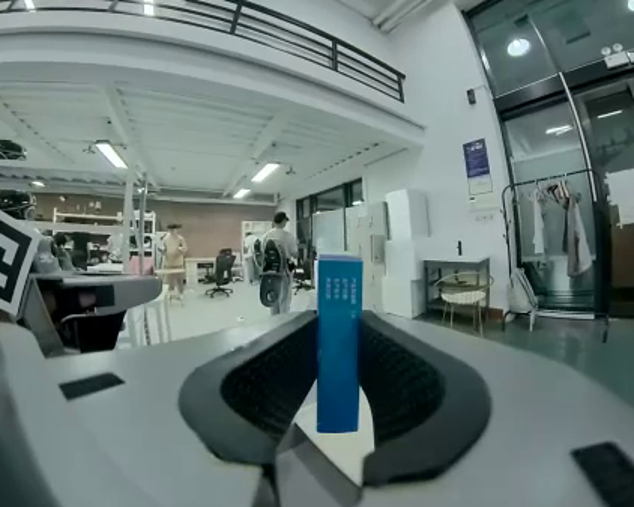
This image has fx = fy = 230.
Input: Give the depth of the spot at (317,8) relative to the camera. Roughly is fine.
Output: 2.0 metres
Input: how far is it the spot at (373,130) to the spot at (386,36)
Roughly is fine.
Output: 2.4 metres
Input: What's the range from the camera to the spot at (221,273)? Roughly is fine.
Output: 4.9 metres
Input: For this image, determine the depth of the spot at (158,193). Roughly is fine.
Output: 5.2 metres
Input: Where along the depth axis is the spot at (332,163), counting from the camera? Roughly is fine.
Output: 4.3 metres
